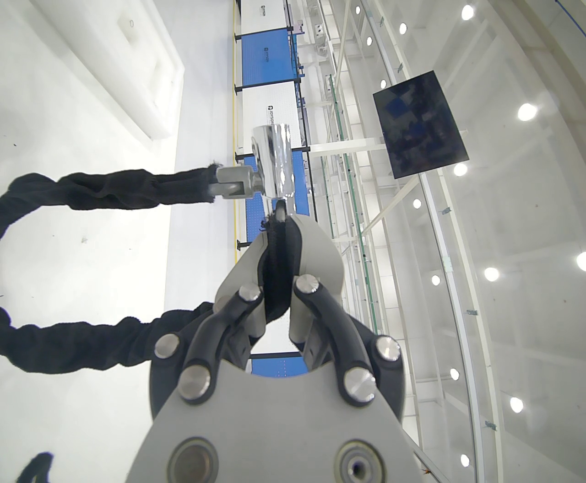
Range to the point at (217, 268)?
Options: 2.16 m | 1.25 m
2.16 m
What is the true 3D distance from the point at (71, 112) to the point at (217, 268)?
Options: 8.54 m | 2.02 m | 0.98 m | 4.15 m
2.02 m
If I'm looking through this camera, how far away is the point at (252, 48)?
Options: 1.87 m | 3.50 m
3.50 m
